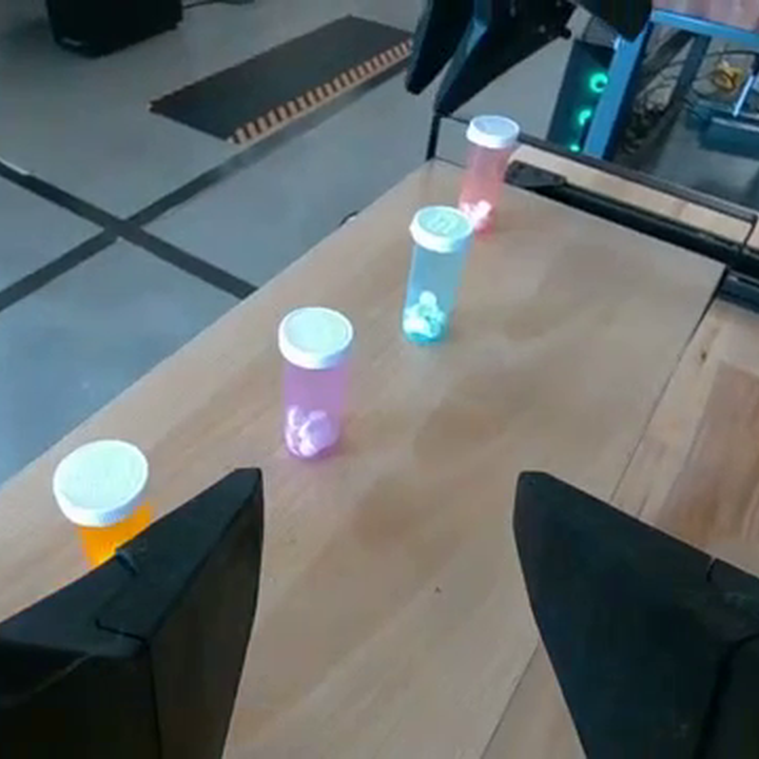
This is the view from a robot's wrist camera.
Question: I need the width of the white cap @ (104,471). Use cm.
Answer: 2.6

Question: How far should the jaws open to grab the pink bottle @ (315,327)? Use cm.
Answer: 2.3

